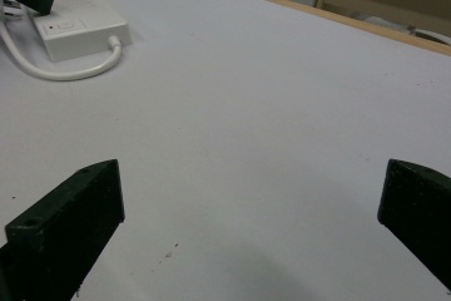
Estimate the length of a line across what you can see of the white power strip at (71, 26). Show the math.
Actual size ~ 8.3 cm
Endpoints: (40, 35), (119, 15)
Apparent size = sqrt((119 - 40)**2 + (35 - 15)**2) = 81 px
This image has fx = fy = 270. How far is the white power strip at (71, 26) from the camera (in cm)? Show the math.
Depth = focal length * actual size / apparent size = 270 * 8.3 / 81 = 27.7 cm
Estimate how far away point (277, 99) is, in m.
0.245
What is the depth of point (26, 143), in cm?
19.7
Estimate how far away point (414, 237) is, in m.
0.083
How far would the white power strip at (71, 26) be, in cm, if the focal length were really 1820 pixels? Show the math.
Depth = focal length * actual size / apparent size = 1820 * 8.3 / 81 = 186.5 cm
